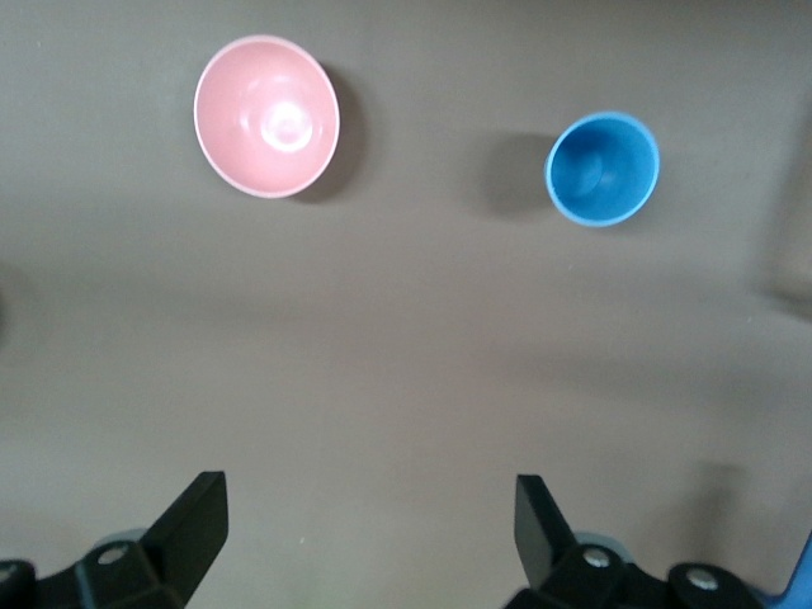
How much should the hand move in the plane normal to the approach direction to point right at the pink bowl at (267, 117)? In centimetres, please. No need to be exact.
13 left / 21 up
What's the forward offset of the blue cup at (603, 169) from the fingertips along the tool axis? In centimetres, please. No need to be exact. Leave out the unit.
32
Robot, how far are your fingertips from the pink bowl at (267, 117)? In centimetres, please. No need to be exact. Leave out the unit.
43
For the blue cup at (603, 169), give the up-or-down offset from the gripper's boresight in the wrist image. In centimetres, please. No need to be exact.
15 up
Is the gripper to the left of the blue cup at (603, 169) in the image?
Yes.
